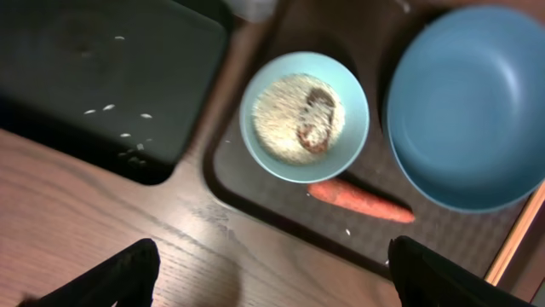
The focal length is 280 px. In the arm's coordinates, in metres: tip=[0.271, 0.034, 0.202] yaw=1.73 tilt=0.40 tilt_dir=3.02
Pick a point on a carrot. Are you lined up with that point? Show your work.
Carrot: at (334, 191)
Going straight down, the gripper lands at: (250, 170)
Gap right in the image ≈ 0.084 m
Gap up in the image ≈ -0.017 m
Image right, in the arm's axes = (cos(yaw), sin(yaw)) = (cos(1.73), sin(1.73)) = (-0.159, 0.987)
Image up, in the arm's axes = (-sin(yaw), cos(yaw)) = (-0.987, -0.159)
Move = gap right × image right + gap up × image up = 0.084 × (-0.159, 0.987) + (-0.017) × (-0.987, -0.159) = (0.003, 0.086) m
Target = tip + move = (0.271, 0.034) + (0.003, 0.086) = (0.274, 0.120) m
Distance to move = √(0.003² + 0.086²) = 0.086 m
Lined up (within 0.02 m)? 0.086 ≥ 0.02, so no
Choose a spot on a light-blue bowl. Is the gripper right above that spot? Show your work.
Light-blue bowl: at (309, 63)
Going straight down, the gripper lands at: (250, 170)
Gap right in the image ≈ 0.055 m
Gap up in the image ≈ 0.110 m
Image right, in the arm's axes = (cos(yaw), sin(yaw)) = (cos(1.73), sin(1.73)) = (-0.159, 0.987)
Image up, in the arm's axes = (-sin(yaw), cos(yaw)) = (-0.987, -0.159)
Move = gap right × image right + gap up × image up = 0.055 × (-0.159, 0.987) + 0.110 × (-0.987, -0.159) = (-0.117, 0.037) m
Target = tip + move = (0.271, 0.034) + (-0.117, 0.037) = (0.154, 0.071) m
Distance to move = √((-0.117)² + 0.037²) = 0.123 m
Lined up (within 0.02 m)? 0.123 ≥ 0.02, so no
